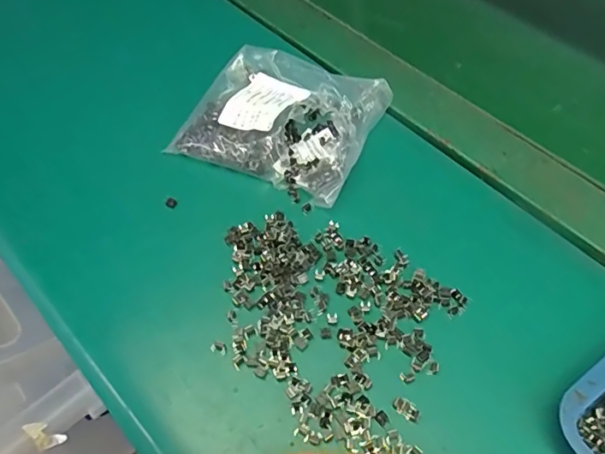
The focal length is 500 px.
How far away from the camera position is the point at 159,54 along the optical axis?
2.682 ft

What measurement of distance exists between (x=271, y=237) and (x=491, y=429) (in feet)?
0.609

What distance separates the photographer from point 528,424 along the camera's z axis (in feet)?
0.937

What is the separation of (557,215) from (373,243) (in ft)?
0.460

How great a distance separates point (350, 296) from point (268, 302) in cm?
5.5

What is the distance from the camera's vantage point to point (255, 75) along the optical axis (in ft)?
1.417

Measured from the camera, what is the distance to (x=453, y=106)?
423mm

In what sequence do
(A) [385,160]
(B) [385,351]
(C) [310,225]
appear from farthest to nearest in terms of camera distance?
(A) [385,160] > (C) [310,225] > (B) [385,351]

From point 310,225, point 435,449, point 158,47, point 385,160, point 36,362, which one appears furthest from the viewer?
point 158,47

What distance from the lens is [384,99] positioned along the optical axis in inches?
16.85

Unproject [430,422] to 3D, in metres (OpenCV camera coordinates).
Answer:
(0.075, 0.115, 0.289)

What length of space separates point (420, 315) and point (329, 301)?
0.198 ft

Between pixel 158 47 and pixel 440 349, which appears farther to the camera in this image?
pixel 158 47

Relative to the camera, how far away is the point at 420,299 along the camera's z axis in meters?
0.328

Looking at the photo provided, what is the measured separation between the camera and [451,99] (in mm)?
426

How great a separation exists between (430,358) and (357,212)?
4.64 inches

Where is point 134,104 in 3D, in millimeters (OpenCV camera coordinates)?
(-286, -208, 872)

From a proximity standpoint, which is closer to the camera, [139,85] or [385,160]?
[385,160]

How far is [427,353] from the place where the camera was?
30.7cm

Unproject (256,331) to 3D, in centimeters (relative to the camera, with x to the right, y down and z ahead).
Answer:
(-2.9, 6.7, 32.0)

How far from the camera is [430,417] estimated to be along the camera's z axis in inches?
11.44

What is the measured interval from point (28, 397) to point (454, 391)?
23.09 inches

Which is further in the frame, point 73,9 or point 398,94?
point 73,9
